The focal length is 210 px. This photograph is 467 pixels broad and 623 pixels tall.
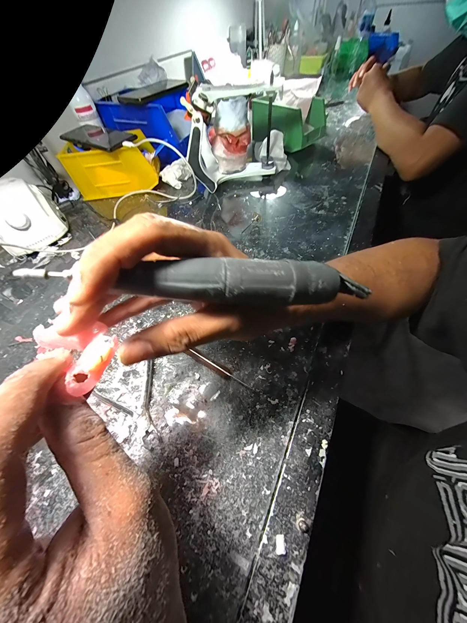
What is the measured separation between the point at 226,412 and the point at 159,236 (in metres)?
0.181

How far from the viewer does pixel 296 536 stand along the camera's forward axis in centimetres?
16.5

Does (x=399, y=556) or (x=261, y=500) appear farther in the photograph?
(x=399, y=556)

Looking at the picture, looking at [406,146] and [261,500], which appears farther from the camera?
[406,146]

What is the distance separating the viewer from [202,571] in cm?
15.5

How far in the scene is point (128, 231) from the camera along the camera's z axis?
0.095 metres

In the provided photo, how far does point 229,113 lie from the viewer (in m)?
0.378

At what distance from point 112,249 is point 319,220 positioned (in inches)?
15.21

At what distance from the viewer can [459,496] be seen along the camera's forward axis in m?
0.205

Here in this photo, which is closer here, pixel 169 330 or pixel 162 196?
pixel 169 330

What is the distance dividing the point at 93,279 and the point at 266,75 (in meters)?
1.334

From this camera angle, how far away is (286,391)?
22.6 centimetres

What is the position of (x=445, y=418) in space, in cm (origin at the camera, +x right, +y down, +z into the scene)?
(85.0, 42.9, 86.2)

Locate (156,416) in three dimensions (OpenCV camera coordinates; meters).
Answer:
(-0.078, 0.106, 0.217)

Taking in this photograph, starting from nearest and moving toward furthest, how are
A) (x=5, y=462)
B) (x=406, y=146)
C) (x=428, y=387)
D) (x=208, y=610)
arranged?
(x=5, y=462) → (x=208, y=610) → (x=406, y=146) → (x=428, y=387)

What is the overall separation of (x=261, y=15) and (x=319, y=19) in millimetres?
1191

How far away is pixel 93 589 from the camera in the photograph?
2.75 inches

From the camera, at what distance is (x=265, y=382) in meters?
0.230

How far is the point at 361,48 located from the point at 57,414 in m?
1.745

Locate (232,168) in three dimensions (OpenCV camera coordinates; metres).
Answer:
(-0.003, -0.298, 0.448)

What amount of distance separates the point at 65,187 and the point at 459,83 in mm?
892

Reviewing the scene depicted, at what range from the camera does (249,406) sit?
0.217 meters

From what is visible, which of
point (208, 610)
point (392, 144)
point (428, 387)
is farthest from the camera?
point (428, 387)
